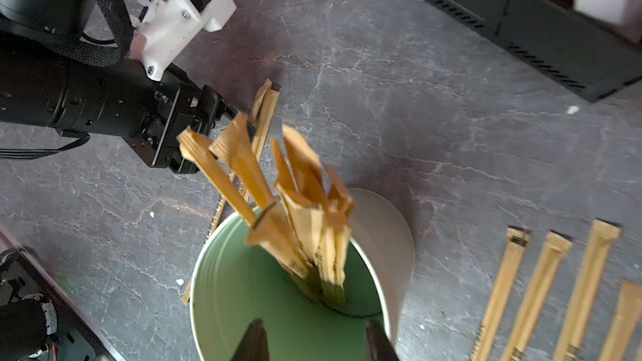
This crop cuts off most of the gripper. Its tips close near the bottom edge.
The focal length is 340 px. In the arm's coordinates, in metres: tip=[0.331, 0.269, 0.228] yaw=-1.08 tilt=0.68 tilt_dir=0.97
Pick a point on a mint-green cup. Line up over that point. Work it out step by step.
Mint-green cup: at (242, 289)
Where the gripper would land: (403, 249)
Offset right in the picture ≈ -0.090 m
Offset up in the picture ≈ -0.016 m
Picture right, in the arm's axes = (cos(yaw), sin(yaw)) = (cos(-1.08), sin(-1.08)) = (0.471, -0.882)
Picture up, in the arm's axes = (-sin(yaw), cos(yaw)) = (0.882, 0.471)
Move = offset right * picture right + offset up * picture up = -0.090 * (0.471, -0.882) + (-0.016) * (0.882, 0.471) = (-0.057, 0.072) m
Target = tip + move = (0.331, 0.269) + (-0.057, 0.072) = (0.274, 0.341) m
Length of the move = sqrt((-0.057)^2 + 0.072^2) = 0.092 m
Lined up to begin with (within 0.02 m)? 0.092 >= 0.02, so no
